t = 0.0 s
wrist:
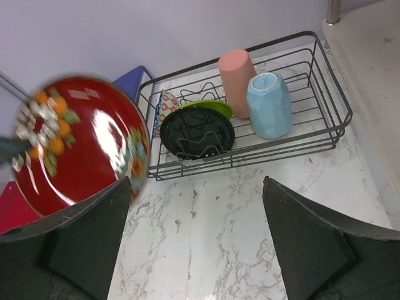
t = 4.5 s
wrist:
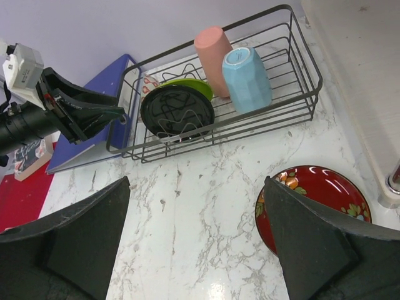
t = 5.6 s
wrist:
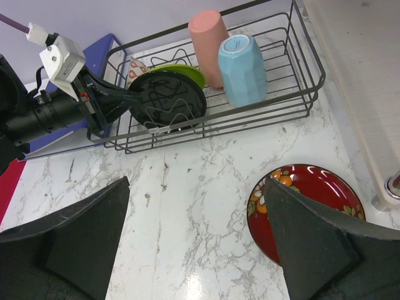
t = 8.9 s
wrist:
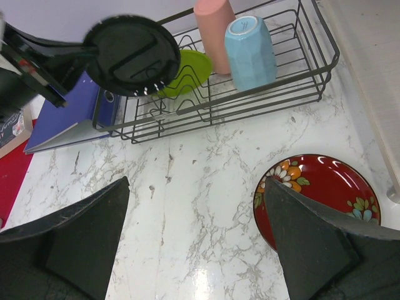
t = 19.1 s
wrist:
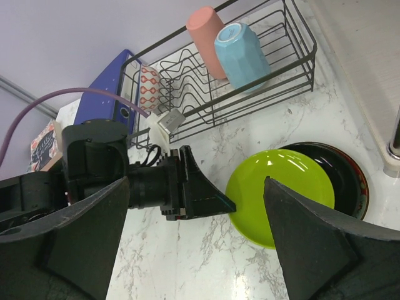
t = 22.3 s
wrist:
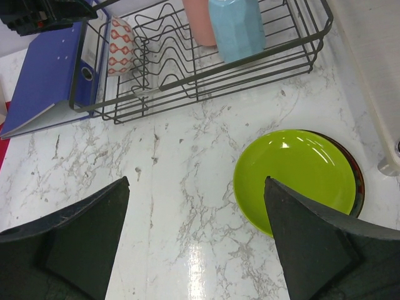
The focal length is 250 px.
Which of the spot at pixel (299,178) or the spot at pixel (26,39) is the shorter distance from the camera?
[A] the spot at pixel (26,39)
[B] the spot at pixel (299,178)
B
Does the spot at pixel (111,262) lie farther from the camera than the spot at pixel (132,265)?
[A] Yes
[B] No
B
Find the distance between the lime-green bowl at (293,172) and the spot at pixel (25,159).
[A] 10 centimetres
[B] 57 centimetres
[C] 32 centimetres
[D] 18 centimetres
B
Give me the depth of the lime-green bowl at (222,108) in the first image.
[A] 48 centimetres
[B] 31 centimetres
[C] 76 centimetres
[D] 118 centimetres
A
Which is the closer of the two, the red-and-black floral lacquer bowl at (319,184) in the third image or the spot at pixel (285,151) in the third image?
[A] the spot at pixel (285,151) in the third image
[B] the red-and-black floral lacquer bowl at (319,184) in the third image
B
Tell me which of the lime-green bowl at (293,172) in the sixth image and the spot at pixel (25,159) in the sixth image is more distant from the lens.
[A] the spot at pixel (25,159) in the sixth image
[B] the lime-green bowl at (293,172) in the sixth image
A
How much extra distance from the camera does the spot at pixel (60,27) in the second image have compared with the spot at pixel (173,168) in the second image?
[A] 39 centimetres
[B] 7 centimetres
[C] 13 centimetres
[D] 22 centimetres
C
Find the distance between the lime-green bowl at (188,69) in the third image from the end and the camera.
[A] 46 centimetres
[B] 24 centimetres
A
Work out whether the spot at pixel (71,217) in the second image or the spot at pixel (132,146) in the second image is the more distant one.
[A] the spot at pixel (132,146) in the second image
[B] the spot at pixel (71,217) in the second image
A
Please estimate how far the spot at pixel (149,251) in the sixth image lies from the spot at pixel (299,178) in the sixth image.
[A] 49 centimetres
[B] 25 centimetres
B
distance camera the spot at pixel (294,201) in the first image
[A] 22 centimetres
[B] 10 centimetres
B
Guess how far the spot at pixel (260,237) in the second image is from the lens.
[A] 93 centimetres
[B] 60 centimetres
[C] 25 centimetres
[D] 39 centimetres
D
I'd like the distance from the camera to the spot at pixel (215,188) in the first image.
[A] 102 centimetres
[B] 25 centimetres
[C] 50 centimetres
C
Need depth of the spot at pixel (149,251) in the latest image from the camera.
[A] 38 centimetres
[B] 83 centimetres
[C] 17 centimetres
A
